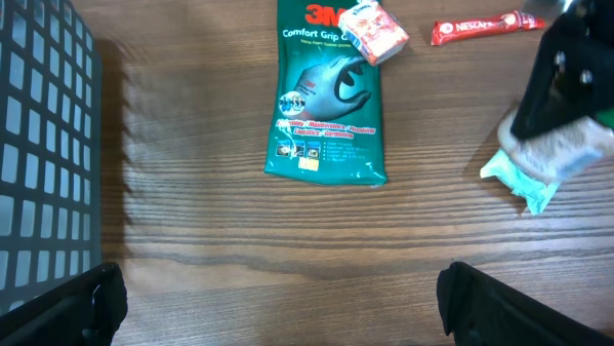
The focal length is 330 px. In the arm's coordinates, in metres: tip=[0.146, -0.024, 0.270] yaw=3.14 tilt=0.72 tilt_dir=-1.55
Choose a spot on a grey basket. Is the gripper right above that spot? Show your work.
Grey basket: pixel (30, 63)
Spot straight below the gripper: (289, 259)
Offset right in the picture ≈ -0.208 m
Offset up in the picture ≈ 0.152 m
Picture right, in the arm's axes = (cos(yaw), sin(yaw)) = (cos(3.14), sin(3.14)) = (-1.000, 0.002)
Picture up, in the arm's axes = (-sin(yaw), cos(yaw)) = (-0.002, -1.000)
Move = offset right × picture right + offset up × picture up = -0.208 × (-1.000, 0.002) + 0.152 × (-0.002, -1.000) = (0.208, -0.152) m
Goal = tip + move = (0.146, -0.024) + (0.208, -0.152) = (0.354, -0.176) m
Distance to move = √(0.208² + (-0.152)²) = 0.258 m
Lined up (within 0.02 m)? 0.258 ≥ 0.02, so no
